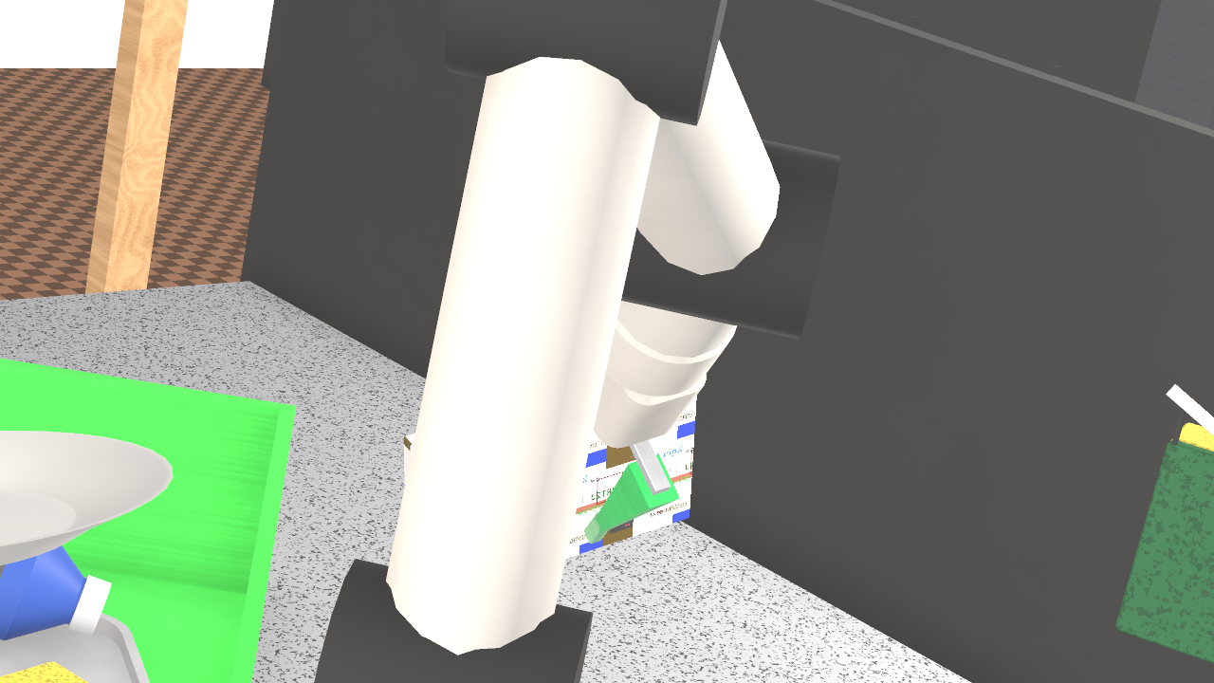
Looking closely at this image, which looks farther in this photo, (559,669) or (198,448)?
(198,448)

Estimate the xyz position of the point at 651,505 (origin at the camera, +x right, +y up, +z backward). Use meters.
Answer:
(0.023, -0.085, -1.245)

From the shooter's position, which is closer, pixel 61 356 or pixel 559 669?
pixel 559 669

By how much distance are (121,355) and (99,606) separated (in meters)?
0.506

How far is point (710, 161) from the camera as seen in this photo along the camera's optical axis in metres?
0.982

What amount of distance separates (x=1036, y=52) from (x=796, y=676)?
134.63 inches

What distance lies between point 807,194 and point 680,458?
0.333 m

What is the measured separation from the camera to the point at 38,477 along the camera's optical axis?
1234mm

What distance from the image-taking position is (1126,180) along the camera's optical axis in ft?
4.517

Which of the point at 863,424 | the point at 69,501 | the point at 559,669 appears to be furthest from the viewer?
the point at 863,424

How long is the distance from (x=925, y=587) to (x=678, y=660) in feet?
0.581

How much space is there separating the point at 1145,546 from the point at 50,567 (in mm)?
562

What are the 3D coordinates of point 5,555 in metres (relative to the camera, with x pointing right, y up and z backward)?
(-0.276, -0.098, -1.098)

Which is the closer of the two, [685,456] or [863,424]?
[685,456]

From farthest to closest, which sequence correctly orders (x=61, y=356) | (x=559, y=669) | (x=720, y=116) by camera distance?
1. (x=61, y=356)
2. (x=720, y=116)
3. (x=559, y=669)

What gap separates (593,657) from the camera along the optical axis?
55.50 inches

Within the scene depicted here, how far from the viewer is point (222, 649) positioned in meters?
1.319

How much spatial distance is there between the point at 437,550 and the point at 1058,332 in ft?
2.047

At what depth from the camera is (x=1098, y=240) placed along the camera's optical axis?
1.393m

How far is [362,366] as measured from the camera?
182.0 cm

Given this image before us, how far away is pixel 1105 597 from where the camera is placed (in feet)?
4.625

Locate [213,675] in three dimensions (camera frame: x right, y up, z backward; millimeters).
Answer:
(-212, -180, -1287)

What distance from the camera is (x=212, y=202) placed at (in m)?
5.432
